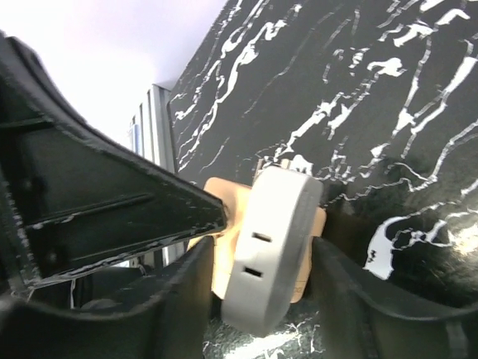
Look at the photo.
1. Depth to the white adapter at pixel (270, 232), please.
11.6 centimeters.
2. Before I go further, how long is the white adapter at pixel (270, 232)?
6.2 centimeters.
